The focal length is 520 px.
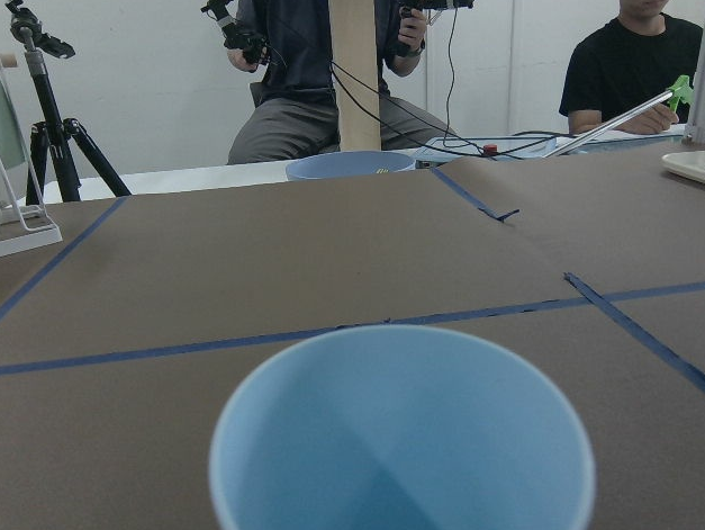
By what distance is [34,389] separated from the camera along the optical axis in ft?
0.935

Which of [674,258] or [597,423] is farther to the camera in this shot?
[674,258]

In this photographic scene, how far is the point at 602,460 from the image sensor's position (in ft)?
0.694

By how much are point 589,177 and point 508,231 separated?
0.216 metres

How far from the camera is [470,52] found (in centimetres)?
247.0

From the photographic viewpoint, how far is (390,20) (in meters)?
1.473

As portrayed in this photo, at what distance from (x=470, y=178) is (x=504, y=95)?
2.155 meters

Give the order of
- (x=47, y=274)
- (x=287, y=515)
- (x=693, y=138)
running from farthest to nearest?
(x=693, y=138)
(x=47, y=274)
(x=287, y=515)

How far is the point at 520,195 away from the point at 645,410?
35.6 cm

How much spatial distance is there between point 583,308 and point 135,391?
10.55 inches

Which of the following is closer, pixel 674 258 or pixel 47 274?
pixel 674 258

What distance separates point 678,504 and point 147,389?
0.807 feet

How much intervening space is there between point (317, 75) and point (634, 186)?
1.172 m

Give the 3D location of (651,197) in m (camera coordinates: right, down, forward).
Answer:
(0.301, -0.068, 0.525)

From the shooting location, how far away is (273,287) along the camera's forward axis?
0.386 metres

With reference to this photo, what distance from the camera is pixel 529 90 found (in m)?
2.577

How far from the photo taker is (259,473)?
0.521 feet

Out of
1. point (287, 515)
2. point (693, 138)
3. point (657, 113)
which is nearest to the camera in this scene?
point (287, 515)

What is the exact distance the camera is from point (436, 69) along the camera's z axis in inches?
97.43

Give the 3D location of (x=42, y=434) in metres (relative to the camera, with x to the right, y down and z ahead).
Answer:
(-0.149, 0.081, 0.250)

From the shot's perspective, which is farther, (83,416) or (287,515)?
(83,416)

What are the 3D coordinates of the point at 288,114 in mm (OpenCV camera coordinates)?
(-184, -432, 1501)

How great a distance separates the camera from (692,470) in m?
0.204
